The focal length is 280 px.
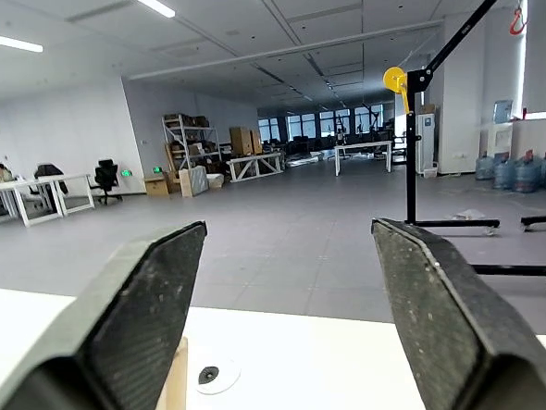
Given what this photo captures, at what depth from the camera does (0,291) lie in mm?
694

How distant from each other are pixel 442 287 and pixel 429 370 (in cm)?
2.2

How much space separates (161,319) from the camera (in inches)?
2.81

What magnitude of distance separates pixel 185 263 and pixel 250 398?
11.83 inches

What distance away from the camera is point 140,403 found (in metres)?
0.06

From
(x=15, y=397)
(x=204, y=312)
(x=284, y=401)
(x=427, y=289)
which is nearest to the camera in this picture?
(x=15, y=397)

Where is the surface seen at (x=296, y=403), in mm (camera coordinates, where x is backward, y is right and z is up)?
(-297, 25, -214)

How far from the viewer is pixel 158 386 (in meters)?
0.07

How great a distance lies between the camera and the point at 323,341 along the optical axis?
37.6 cm

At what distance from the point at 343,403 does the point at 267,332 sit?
0.488ft

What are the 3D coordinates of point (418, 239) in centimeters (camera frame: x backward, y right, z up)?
(-7.1, 3.7, -0.9)

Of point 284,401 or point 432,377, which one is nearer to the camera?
point 432,377

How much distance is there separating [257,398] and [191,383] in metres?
0.09

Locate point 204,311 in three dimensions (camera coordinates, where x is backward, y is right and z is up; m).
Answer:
(-0.489, -0.120, -0.186)

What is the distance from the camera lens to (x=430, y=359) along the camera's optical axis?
0.06m

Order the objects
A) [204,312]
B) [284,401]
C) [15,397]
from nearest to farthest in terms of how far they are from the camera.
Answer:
[15,397]
[284,401]
[204,312]

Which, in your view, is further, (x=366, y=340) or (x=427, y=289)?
(x=366, y=340)

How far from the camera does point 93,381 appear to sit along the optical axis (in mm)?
52

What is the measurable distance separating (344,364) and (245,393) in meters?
0.12

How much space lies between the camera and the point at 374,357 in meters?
0.34

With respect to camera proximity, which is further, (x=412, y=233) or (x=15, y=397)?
(x=412, y=233)

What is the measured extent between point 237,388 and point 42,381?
1.106ft

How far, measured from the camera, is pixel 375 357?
339mm
